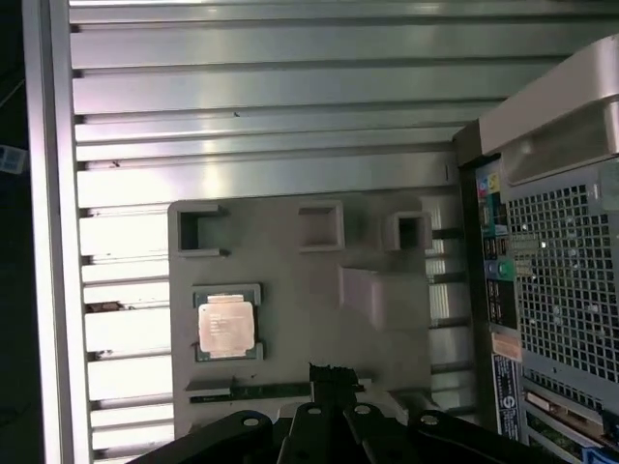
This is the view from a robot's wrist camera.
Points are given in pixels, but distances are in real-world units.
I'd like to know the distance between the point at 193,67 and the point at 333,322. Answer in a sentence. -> The actual distance between the point at 193,67 and the point at 333,322 is close to 25 centimetres.
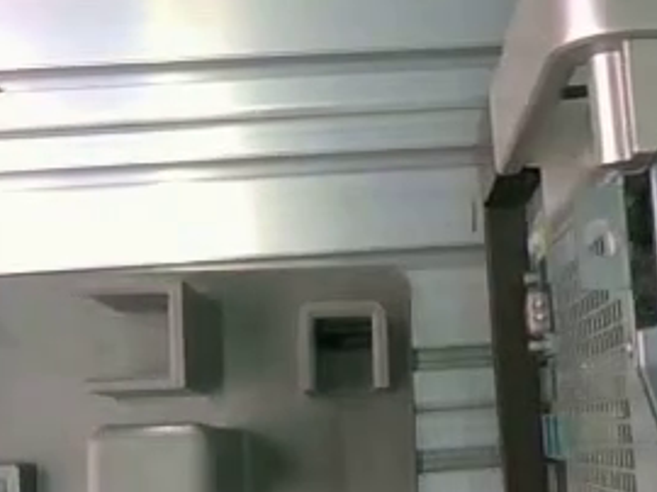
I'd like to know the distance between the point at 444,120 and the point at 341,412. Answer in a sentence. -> The actual distance between the point at 444,120 and the point at 341,412 is close to 12 centimetres.
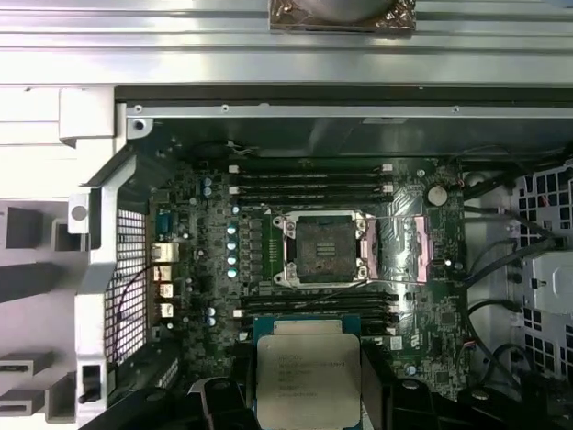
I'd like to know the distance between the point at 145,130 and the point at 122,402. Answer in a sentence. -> The actual distance between the point at 145,130 and the point at 122,402 is close to 16 centimetres.
